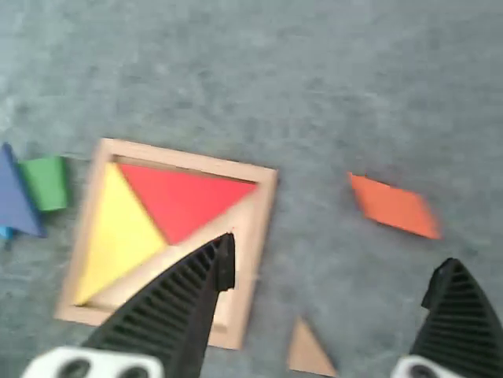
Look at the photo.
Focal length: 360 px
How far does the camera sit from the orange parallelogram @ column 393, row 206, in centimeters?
roughly 24.7 cm
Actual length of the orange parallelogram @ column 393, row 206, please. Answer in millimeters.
roughly 62 mm
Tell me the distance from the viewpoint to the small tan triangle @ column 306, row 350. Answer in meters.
roughly 0.243 m
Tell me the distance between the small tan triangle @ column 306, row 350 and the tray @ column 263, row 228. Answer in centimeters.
roughly 8.7 cm
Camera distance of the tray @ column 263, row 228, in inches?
roughly 9.7 in
